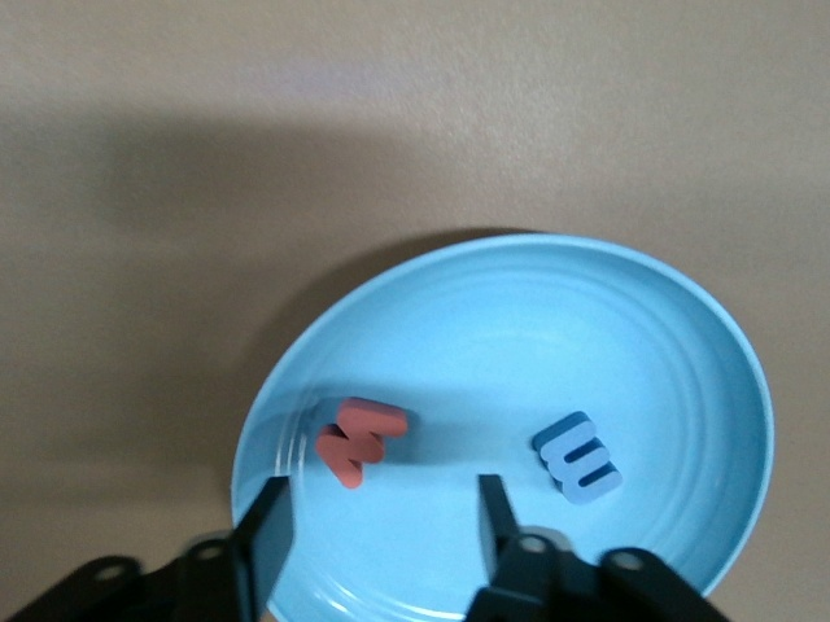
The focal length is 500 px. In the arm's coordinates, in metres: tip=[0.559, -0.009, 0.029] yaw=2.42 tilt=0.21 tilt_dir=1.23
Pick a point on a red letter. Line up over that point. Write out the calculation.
Red letter: pixel (361, 442)
Spot straight below the gripper: (383, 460)
Error right in the picture ≈ -0.008 m
Error up in the picture ≈ 0.008 m
Picture right, in the arm's axes = (cos(yaw), sin(yaw)) = (cos(2.42), sin(2.42)) = (-0.751, 0.661)
Picture up, in the arm's axes = (-sin(yaw), cos(yaw)) = (-0.661, -0.751)
Move = error right · picture right + error up · picture up = -0.008 · (-0.751, 0.661) + 0.008 · (-0.661, -0.751) = (0.001, -0.011) m
Goal = tip + move = (0.559, -0.009) + (0.001, -0.011) = (0.560, -0.020) m
Distance to move = √(0.001² + (-0.011)²) = 0.011 m
Lined up already (within 0.02 m)? 0.011 < 0.02, so yes
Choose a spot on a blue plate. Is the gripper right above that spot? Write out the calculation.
Blue plate: pixel (519, 337)
Spot straight below the gripper: (383, 460)
Error right in the picture ≈ 0.050 m
Error up in the picture ≈ 0.044 m
Picture right, in the arm's axes = (cos(yaw), sin(yaw)) = (cos(2.42), sin(2.42)) = (-0.751, 0.661)
Picture up, in the arm's axes = (-sin(yaw), cos(yaw)) = (-0.661, -0.751)
Move = error right · picture right + error up · picture up = 0.050 · (-0.751, 0.661) + 0.044 · (-0.661, -0.751) = (-0.067, 0.000) m
Goal = tip + move = (0.559, -0.009) + (-0.067, 0.000) = (0.492, -0.009) m
Distance to move = √((-0.067)² + 0.000²) = 0.067 m
Lined up (within 0.02 m)? 0.067 ≥ 0.02, so no
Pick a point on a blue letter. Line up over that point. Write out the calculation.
Blue letter: pixel (577, 459)
Spot straight below the gripper: (383, 460)
Error right in the picture ≈ 0.075 m
Error up in the picture ≈ -0.006 m
Picture right, in the arm's axes = (cos(yaw), sin(yaw)) = (cos(2.42), sin(2.42)) = (-0.751, 0.661)
Picture up, in the arm's axes = (-sin(yaw), cos(yaw)) = (-0.661, -0.751)
Move = error right · picture right + error up · picture up = 0.075 · (-0.751, 0.661) + (-0.006) · (-0.661, -0.751) = (-0.052, 0.054) m
Goal = tip + move = (0.559, -0.009) + (-0.052, 0.054) = (0.507, 0.045) m
Distance to move = √((-0.052)² + 0.054²) = 0.075 m
Lined up already (within 0.02 m)? 0.075 ≥ 0.02, so no
